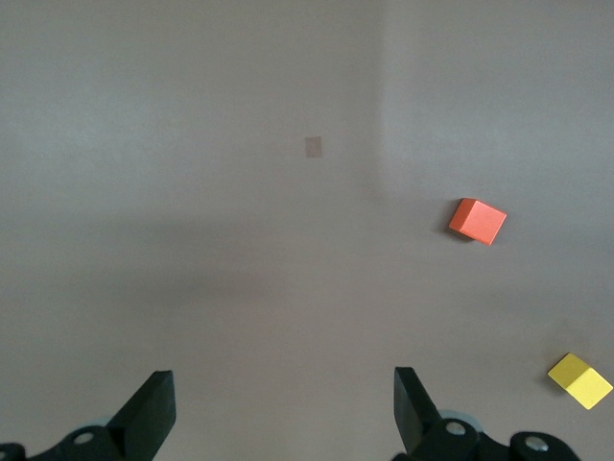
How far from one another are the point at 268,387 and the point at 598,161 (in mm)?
611

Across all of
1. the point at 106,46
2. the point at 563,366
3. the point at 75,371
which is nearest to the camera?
the point at 106,46

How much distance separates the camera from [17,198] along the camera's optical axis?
0.57 metres

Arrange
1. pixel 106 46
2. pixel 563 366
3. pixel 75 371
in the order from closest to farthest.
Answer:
pixel 106 46
pixel 563 366
pixel 75 371

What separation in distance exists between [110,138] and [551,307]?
0.72 meters

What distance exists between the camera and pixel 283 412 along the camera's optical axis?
61.4 cm

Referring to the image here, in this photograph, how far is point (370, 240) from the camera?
0.57 metres

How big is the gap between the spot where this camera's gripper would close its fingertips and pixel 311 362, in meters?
0.46

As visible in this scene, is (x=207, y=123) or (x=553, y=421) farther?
(x=553, y=421)

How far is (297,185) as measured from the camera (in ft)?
1.83

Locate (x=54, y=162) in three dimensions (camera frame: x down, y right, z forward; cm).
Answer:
(-11.0, -39.1, 56.4)

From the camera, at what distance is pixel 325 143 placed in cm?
54.8

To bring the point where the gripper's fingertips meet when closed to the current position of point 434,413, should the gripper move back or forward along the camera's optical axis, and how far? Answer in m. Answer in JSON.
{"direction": "back", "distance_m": 0.050}

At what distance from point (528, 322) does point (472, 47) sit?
0.42 meters

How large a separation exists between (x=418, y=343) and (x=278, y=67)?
470mm

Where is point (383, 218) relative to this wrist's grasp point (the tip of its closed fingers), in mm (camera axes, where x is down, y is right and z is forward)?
(-87, 121, 398)

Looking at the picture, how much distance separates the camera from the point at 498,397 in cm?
59.9

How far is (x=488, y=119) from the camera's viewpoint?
0.54 metres

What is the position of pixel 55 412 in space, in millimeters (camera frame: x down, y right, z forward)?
(302, -433, 626)

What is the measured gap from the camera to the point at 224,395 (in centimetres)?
61.3

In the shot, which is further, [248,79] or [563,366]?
[563,366]

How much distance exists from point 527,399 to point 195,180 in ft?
2.08

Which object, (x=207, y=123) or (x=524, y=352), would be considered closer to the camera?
(x=207, y=123)

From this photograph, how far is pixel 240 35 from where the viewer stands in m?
0.53

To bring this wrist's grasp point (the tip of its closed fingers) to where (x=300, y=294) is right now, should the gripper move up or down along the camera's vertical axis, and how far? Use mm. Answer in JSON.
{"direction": "down", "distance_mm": 31}

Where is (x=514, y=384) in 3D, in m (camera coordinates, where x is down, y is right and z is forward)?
(0.242, 0.331, 0.596)

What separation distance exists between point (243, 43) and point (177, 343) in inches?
18.55
